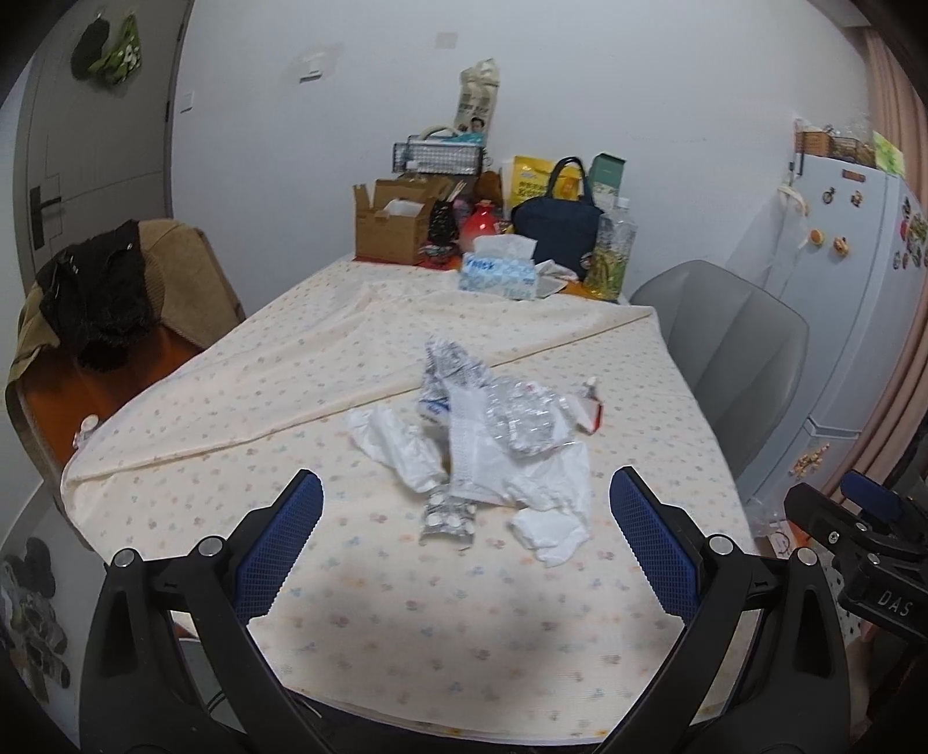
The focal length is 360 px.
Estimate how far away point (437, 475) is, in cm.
25.8
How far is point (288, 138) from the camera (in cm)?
98.2
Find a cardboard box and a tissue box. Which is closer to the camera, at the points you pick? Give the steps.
Cardboard box: pixel (384, 236), depth ≈ 72.6 cm
Tissue box: pixel (514, 278), depth ≈ 60.3 cm
Compare the depths: 60.3 < 72.6
Answer: tissue box
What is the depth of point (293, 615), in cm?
16.8
